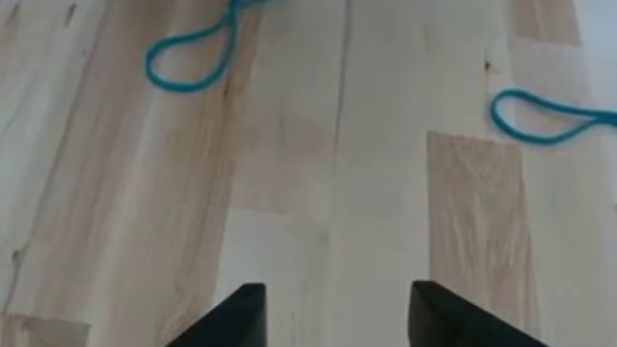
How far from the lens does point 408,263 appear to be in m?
0.258

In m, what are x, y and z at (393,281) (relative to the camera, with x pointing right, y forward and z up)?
(0.035, 0.252, -0.045)

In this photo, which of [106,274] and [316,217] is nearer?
[106,274]

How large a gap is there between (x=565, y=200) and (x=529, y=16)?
0.397ft

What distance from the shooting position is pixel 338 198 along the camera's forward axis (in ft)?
0.886

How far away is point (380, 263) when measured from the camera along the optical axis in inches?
10.08

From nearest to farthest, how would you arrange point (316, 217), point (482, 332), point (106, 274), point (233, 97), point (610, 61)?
point (482, 332) → point (106, 274) → point (316, 217) → point (233, 97) → point (610, 61)

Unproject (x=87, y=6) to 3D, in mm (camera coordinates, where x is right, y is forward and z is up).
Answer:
(-112, 310, 84)

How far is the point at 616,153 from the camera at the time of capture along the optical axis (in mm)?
307

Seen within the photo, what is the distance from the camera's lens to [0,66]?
11.12 inches

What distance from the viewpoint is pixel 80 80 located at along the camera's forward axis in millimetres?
284

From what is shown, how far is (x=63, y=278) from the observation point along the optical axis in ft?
0.763

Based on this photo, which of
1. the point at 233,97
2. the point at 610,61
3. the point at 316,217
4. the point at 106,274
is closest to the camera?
the point at 106,274

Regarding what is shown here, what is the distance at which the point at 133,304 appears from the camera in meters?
0.231

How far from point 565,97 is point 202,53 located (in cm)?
18.7

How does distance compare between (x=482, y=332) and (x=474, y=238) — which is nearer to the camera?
(x=482, y=332)

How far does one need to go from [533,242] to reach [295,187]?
10.8cm

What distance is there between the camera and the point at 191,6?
32.0 centimetres

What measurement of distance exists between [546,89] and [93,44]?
230mm

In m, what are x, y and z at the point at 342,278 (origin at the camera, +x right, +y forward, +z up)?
(0.014, 0.250, -0.043)

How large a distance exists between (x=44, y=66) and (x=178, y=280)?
0.126m

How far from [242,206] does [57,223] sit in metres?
0.076

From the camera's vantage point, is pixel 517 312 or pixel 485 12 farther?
pixel 485 12
